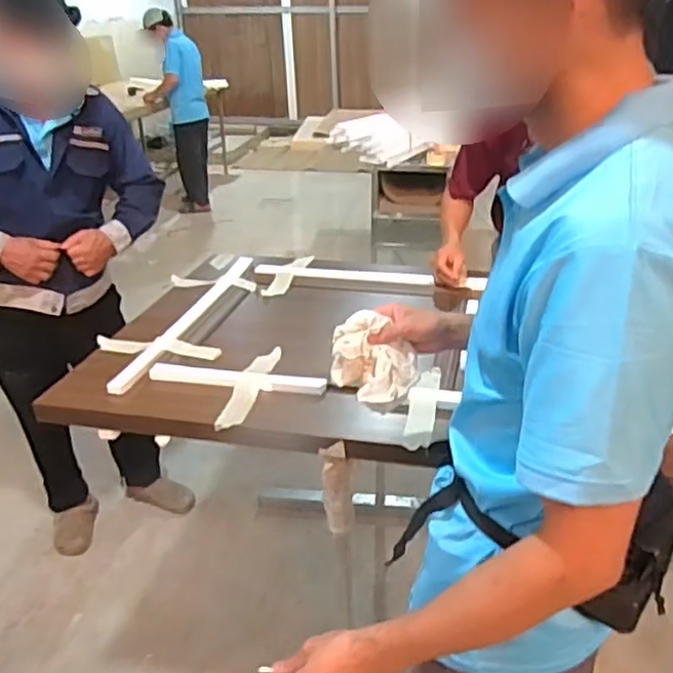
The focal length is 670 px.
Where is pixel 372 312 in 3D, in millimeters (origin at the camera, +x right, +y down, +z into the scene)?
(53, -34, 954)

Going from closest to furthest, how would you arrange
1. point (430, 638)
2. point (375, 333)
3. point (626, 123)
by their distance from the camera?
point (626, 123) → point (430, 638) → point (375, 333)

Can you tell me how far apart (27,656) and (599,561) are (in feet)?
5.735

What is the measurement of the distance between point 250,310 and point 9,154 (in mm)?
682

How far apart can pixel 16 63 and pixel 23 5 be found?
0.127 m

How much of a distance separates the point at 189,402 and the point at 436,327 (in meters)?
0.527

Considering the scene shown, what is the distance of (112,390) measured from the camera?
1.278 metres

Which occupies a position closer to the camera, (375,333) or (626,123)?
(626,123)

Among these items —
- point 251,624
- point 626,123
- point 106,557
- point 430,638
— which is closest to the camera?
point 626,123

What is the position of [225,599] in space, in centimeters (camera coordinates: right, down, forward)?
(-32.9, 78.2, 197.2)

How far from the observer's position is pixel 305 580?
2016 mm

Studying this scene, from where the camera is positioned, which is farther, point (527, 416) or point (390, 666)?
point (390, 666)

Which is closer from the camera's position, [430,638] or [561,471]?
[561,471]

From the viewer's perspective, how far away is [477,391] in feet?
2.291

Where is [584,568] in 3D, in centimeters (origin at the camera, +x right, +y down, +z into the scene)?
(21.3, 20.0, 55.5)

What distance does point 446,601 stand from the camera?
0.621m

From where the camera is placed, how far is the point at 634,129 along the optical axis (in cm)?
56.5

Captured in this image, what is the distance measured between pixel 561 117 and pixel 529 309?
0.647 feet

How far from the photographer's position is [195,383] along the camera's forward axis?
1.339 m

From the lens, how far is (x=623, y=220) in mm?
506

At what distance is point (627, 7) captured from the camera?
1.853 ft

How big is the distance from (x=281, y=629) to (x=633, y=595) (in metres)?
1.376

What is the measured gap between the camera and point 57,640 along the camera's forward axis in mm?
1829
